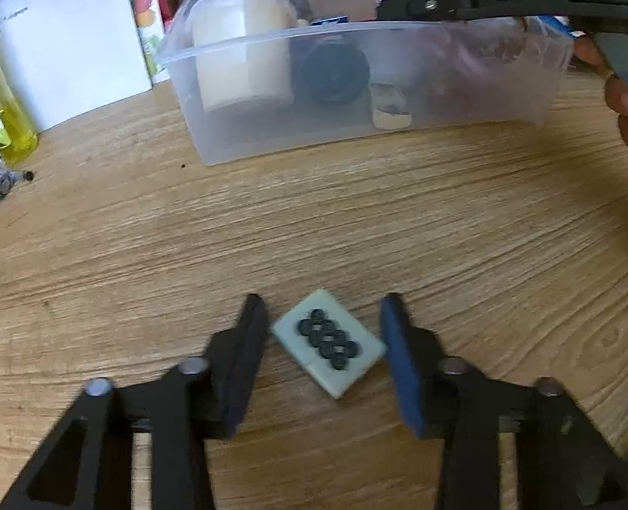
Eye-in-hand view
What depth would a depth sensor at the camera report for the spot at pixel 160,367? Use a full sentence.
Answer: The z-distance from the camera to the spot at pixel 160,367 is 120 mm.
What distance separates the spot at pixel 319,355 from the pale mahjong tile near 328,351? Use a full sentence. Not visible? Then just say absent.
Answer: The straight-line distance between the spot at pixel 319,355 and the pale mahjong tile near 328,351 is 4 mm.
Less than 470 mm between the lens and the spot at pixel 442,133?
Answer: yes
